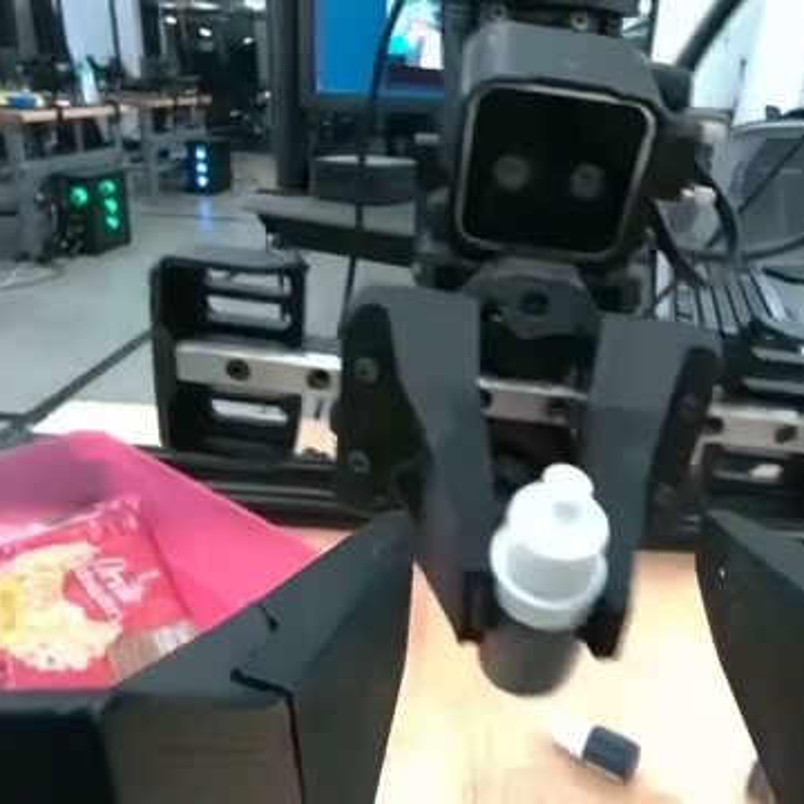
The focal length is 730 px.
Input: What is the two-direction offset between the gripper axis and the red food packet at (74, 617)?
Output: The alignment correction needed for the red food packet at (74, 617) in the end effector's frame is 22.8 centimeters to the left and 17.7 centimeters down.
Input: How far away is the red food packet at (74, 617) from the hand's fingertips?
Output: From the fingertips, the distance to the red food packet at (74, 617) comes to 36.3 centimeters.
